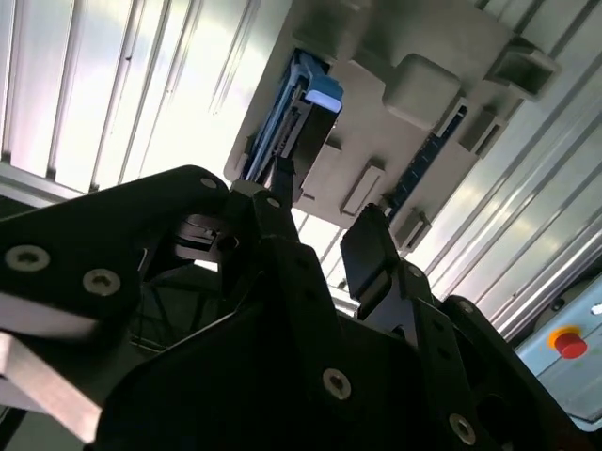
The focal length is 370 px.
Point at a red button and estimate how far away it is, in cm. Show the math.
Location: (569, 343)
Edges: (561, 354), (578, 337)
Size in pixels = √((578 − 561)² + (354 − 337)²) = 24 px
Physical size ≈ 2.7 cm
Depth = focal length × physical size / size in pixels = 370 × 2.7 / 24 = 41.6 cm
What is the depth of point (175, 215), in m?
0.091
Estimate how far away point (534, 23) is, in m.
0.300
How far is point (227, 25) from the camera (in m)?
0.296
